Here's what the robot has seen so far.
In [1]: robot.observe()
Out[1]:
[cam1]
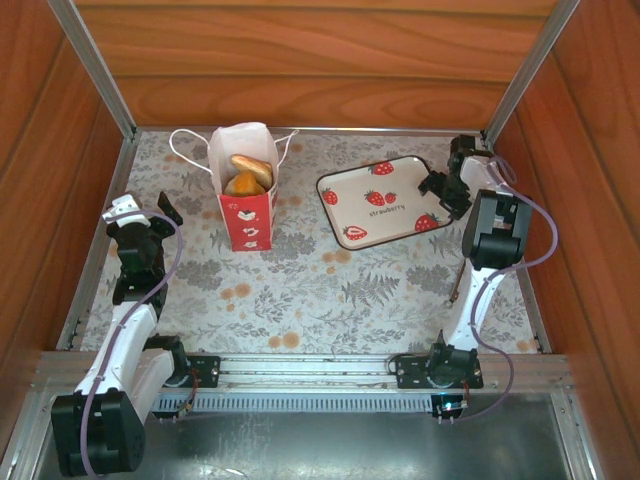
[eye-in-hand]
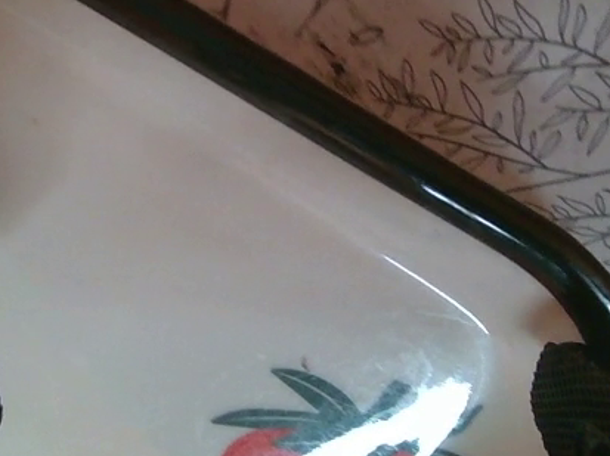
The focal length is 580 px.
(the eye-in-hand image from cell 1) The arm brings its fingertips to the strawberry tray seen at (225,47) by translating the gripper 0.3 inches left, 1.9 inches up and 1.1 inches forward.
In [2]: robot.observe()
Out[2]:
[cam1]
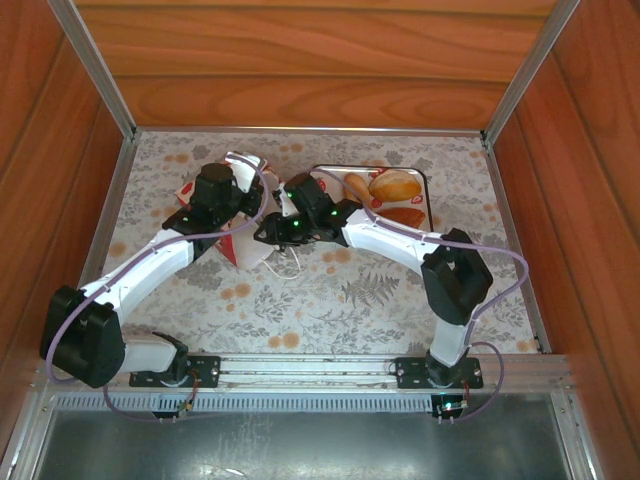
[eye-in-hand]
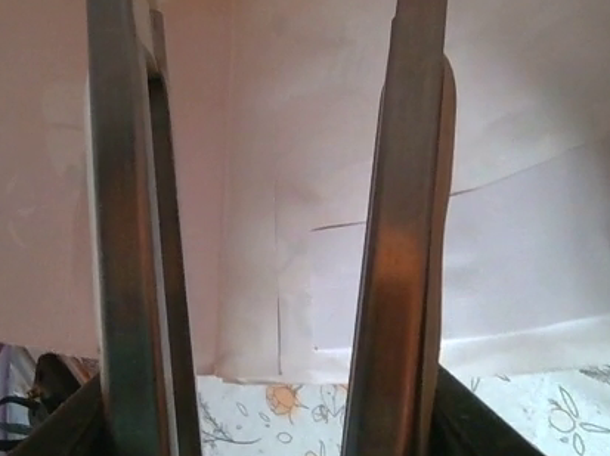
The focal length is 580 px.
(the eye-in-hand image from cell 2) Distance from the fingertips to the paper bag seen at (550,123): 5.8 inches.
